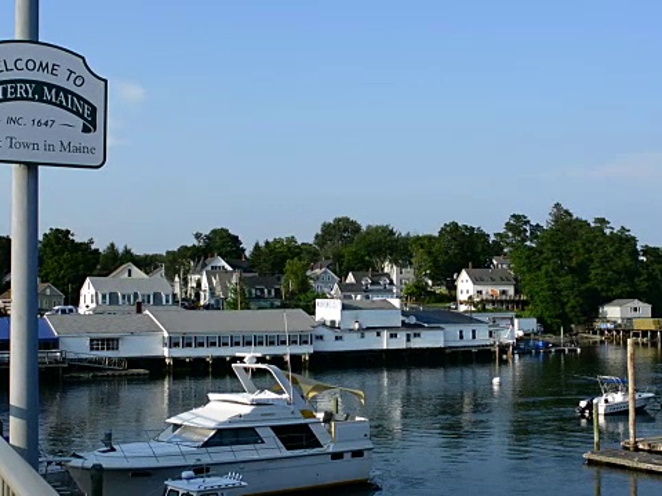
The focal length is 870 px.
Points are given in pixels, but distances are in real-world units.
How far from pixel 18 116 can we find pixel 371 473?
2402 cm

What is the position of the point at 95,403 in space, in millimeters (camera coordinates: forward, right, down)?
(48741, -13062, 8624)

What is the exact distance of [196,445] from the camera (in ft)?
87.5

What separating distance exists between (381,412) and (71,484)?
23871mm

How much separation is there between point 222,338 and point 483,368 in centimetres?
2199

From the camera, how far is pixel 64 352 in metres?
64.2

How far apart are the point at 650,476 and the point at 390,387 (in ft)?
96.6

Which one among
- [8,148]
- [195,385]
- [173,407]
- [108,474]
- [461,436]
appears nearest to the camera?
[8,148]

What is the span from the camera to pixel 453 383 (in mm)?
61845

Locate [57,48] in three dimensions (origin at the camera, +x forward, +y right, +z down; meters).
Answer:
(8.13, -2.54, -1.85)

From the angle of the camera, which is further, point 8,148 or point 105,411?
point 105,411

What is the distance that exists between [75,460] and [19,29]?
19379 mm

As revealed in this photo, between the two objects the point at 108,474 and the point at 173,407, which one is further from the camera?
the point at 173,407

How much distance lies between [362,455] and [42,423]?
19.0 metres

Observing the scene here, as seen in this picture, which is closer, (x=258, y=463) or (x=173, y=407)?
(x=258, y=463)

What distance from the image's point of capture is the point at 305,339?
245ft

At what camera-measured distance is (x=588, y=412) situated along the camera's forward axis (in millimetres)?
44918

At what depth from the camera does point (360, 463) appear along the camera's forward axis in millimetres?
29318

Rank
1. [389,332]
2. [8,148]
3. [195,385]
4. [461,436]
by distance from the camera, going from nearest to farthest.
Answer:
[8,148] → [461,436] → [195,385] → [389,332]

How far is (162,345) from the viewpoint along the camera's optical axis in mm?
69778

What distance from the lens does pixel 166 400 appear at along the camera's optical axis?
51.0 metres

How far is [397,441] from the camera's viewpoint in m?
37.5

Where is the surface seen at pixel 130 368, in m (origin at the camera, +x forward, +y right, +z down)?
(66.48, -15.21, 9.15)
